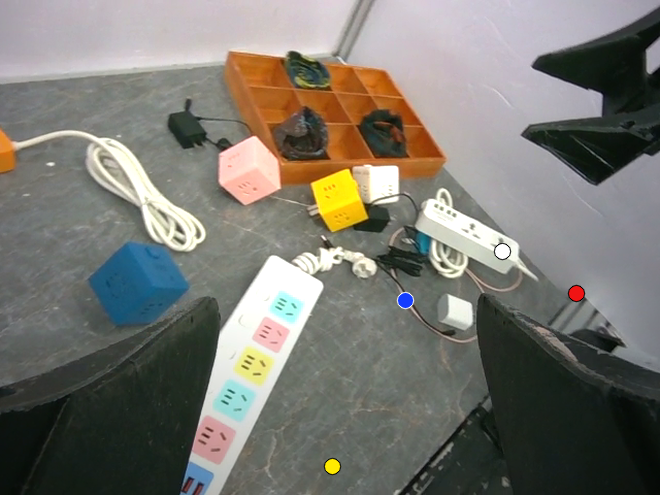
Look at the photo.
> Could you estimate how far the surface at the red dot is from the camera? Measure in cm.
82.5cm
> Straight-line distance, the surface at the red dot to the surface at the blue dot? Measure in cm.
40.3cm
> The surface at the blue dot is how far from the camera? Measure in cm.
64.7cm
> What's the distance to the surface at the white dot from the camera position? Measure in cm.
65.7cm
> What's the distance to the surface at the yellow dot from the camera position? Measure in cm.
47.3cm
